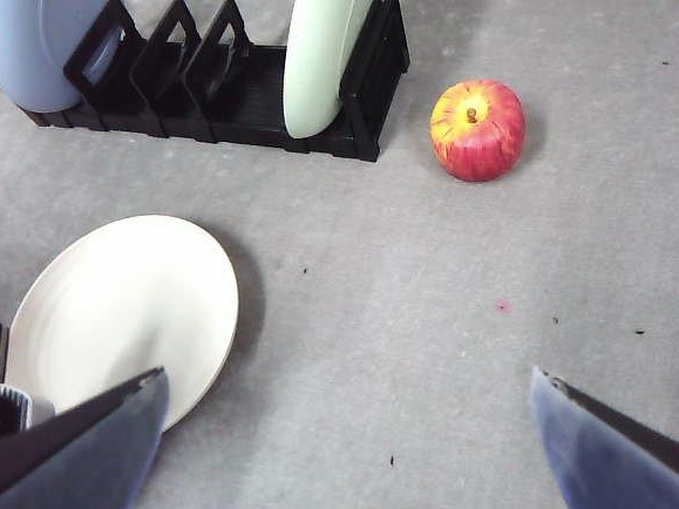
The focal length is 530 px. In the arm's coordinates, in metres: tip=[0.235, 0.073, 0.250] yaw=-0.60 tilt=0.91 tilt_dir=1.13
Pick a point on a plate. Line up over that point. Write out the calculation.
Plate: pixel (137, 298)
Going straight down, the gripper lands at: (434, 505)
Offset right in the image ≈ -0.241 m
Offset up in the image ≈ 0.167 m
Image right, in the arm's axes = (cos(yaw), sin(yaw)) = (cos(-0.60), sin(-0.60)) = (0.825, -0.565)
Image up, in the arm's axes = (-sin(yaw), cos(yaw)) = (0.565, 0.825)
Move = offset right × image right + offset up × image up = -0.241 × (0.825, -0.565) + 0.167 × (0.565, 0.825) = (-0.104, 0.274) m
Goal = tip + move = (0.235, 0.073) + (-0.104, 0.274) = (0.131, 0.347) m
Distance to move = √((-0.104)² + 0.274²) = 0.293 m
Lined up already (within 0.02 m)? 0.293 ≥ 0.02, so no
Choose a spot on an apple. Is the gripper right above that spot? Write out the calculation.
Apple: pixel (476, 116)
Going straight down, the gripper lands at: (434, 505)
Offset right in the image ≈ 0.052 m
Offset up in the image ≈ 0.253 m
Image right, in the arm's axes = (cos(yaw), sin(yaw)) = (cos(-0.60), sin(-0.60)) = (0.825, -0.565)
Image up, in the arm's axes = (-sin(yaw), cos(yaw)) = (0.565, 0.825)
Move = offset right × image right + offset up × image up = 0.052 × (0.825, -0.565) + 0.253 × (0.565, 0.825) = (0.186, 0.179) m
Goal = tip + move = (0.235, 0.073) + (0.186, 0.179) = (0.421, 0.252) m
Distance to move = √(0.186² + 0.179²) = 0.258 m
Lined up (within 0.02 m)? 0.258 ≥ 0.02, so no
